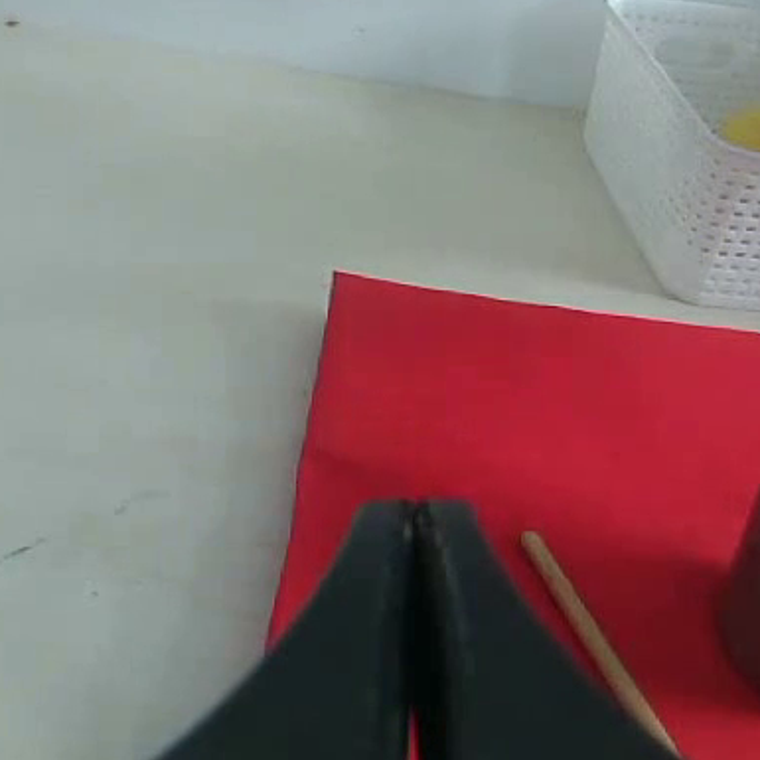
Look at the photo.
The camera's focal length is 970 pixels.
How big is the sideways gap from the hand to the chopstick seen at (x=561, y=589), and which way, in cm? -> right: 4.8 centimeters
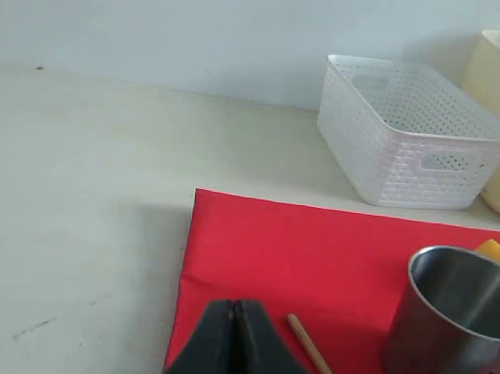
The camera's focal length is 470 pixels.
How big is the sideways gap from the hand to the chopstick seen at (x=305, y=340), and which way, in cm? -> right: 4.9 centimeters
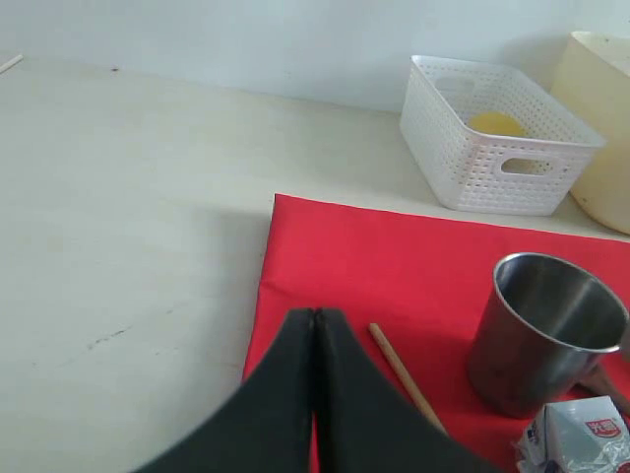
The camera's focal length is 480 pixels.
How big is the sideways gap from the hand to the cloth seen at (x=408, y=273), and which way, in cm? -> right: 7.4 centimeters
